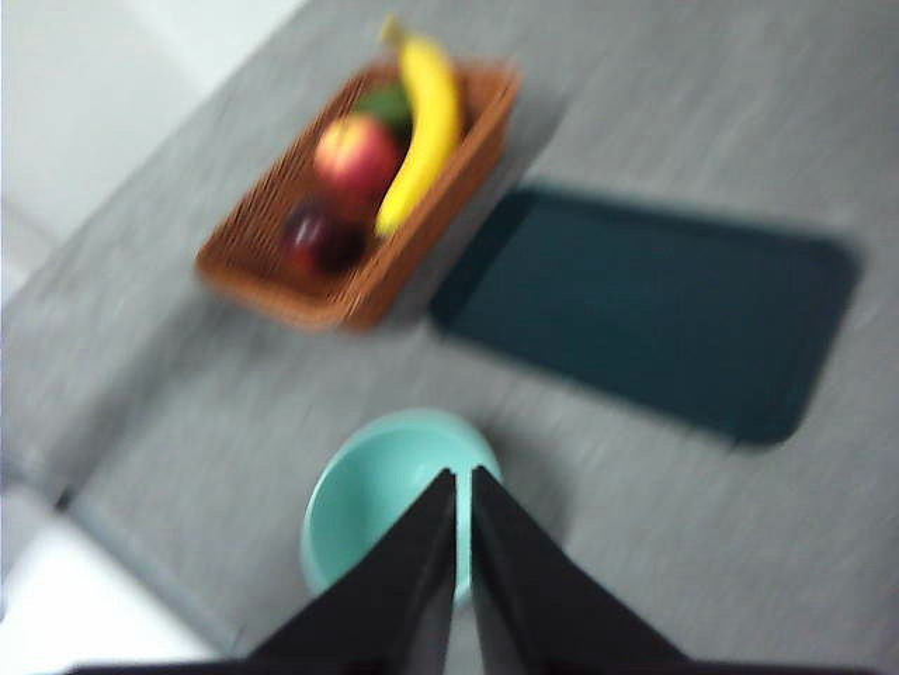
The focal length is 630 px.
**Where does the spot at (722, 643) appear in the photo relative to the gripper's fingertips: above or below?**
below

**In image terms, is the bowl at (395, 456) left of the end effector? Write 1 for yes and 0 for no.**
1

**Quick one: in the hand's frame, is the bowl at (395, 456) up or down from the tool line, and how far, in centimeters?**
down by 14.6 cm

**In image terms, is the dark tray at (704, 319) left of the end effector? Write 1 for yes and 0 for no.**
0

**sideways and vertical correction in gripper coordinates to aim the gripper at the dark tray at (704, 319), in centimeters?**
right by 15.7 cm; down by 6.7 cm

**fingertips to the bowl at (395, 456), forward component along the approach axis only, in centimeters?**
24.4 cm

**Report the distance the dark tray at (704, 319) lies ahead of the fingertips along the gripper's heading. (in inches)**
11.1 in

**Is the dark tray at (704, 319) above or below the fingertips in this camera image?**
above

